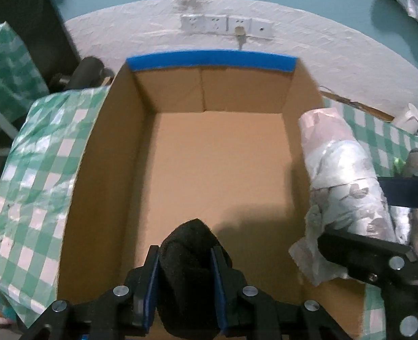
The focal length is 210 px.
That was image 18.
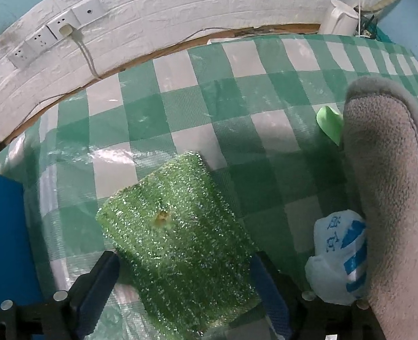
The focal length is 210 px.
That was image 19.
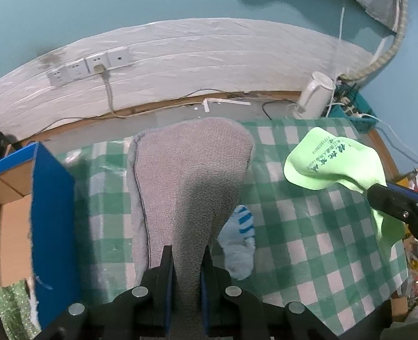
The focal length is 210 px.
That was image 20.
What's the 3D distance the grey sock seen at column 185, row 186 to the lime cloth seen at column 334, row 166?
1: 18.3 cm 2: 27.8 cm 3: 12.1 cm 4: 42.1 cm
3

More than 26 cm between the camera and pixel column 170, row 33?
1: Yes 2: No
1

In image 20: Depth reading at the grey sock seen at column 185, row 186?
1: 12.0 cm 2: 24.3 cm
1

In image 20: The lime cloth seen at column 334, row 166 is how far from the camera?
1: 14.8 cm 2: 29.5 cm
1

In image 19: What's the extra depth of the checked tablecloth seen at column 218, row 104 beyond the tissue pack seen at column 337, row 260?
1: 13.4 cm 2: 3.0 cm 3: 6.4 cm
3

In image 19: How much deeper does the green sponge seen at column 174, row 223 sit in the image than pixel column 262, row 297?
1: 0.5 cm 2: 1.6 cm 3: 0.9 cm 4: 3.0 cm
4

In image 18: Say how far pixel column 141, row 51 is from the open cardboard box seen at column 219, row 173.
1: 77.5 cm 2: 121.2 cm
1

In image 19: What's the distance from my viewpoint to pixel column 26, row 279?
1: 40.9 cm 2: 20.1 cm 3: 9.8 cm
3

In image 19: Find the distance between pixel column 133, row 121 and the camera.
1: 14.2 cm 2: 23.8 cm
1

